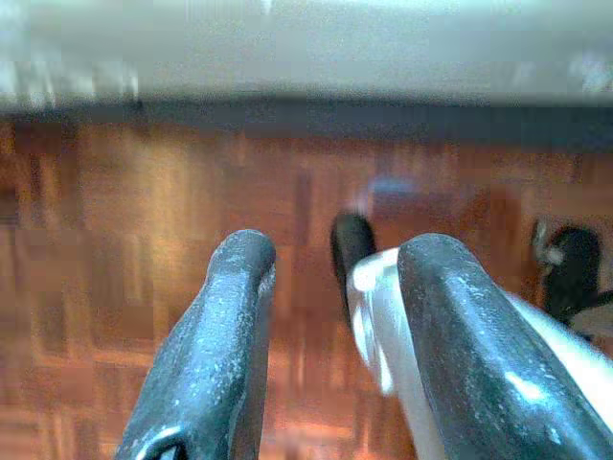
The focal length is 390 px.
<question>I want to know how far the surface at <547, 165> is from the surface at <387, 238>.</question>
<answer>roughly 273 mm</answer>
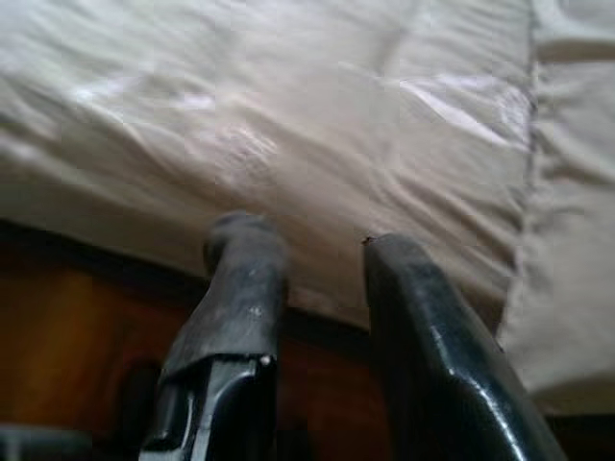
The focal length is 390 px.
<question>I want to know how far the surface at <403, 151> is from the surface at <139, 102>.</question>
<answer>roughly 185 mm</answer>
